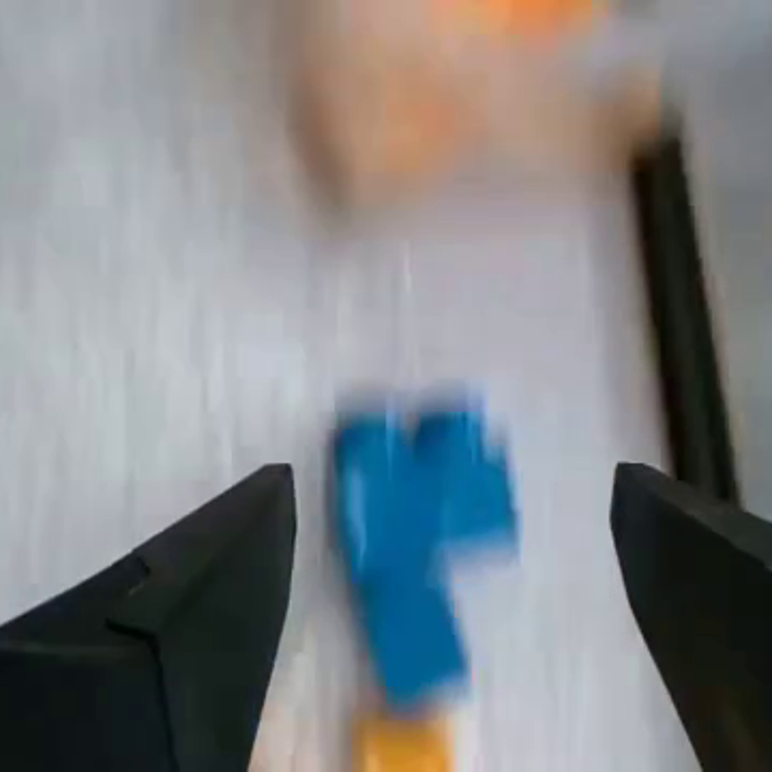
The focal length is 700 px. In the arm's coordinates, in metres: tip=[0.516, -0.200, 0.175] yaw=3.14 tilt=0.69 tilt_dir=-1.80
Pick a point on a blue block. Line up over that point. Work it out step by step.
Blue block: at (419, 537)
Where the gripper would land: (327, 566)
Offset right in the image ≈ 0.029 m
Offset up in the image ≈ 0.008 m
Image right, in the arm's axes = (cos(yaw), sin(yaw)) = (cos(3.14), sin(3.14)) = (-1.000, 0.002)
Image up, in the arm's axes = (-sin(yaw), cos(yaw)) = (-0.002, -1.000)
Move = offset right × image right + offset up × image up = 0.029 × (-1.000, 0.002) + 0.008 × (-0.002, -1.000) = (-0.029, -0.008) m
Target = tip + move = (0.516, -0.200) + (-0.029, -0.008) = (0.487, -0.208) m
Length of the move = √((-0.029)² + (-0.008)²) = 0.030 m
Already lined up (within 0.02 m)? 0.030 ≥ 0.02, so no
